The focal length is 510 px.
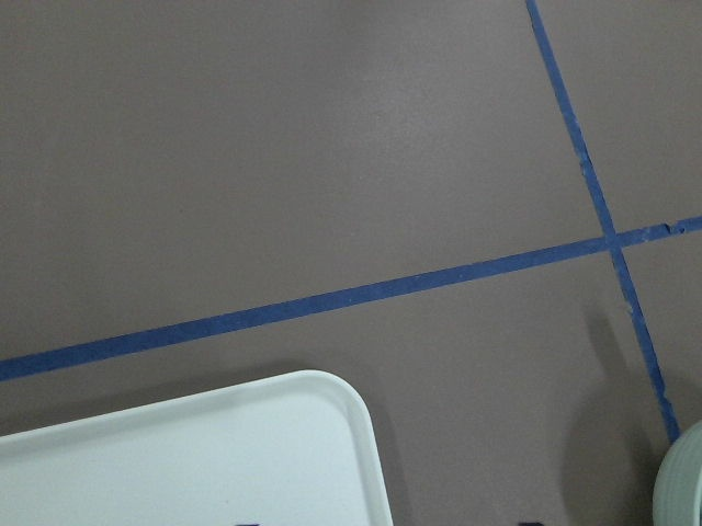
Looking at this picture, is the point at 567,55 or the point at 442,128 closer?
the point at 442,128

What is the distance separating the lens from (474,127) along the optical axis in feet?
1.082

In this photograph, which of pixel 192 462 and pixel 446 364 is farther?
pixel 446 364

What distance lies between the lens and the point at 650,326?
33.0cm

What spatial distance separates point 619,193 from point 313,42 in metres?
0.226

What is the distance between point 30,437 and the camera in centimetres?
23.3

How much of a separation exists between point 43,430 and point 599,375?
305mm

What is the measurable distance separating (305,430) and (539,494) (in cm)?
14.0

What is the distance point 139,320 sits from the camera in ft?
0.854

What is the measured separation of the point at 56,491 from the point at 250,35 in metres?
0.265

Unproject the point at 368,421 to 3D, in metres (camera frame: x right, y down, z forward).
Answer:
(0.009, 0.081, 0.265)

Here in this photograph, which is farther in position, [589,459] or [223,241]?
[589,459]

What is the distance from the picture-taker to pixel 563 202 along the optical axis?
0.334 meters

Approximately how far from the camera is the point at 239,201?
0.936 feet

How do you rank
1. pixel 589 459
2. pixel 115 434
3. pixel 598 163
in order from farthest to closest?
1. pixel 598 163
2. pixel 589 459
3. pixel 115 434

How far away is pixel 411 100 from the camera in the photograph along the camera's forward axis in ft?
1.061

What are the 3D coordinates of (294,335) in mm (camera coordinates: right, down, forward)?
(-31, 38, 277)

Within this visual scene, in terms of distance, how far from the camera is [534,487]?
0.290 m

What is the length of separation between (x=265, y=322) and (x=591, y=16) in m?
0.323

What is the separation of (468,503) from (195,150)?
24.7 centimetres

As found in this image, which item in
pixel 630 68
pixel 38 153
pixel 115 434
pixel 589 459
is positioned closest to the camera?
pixel 115 434

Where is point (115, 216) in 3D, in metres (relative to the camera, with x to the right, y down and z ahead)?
(-0.124, -0.026, 0.268)

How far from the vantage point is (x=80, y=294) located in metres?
0.257
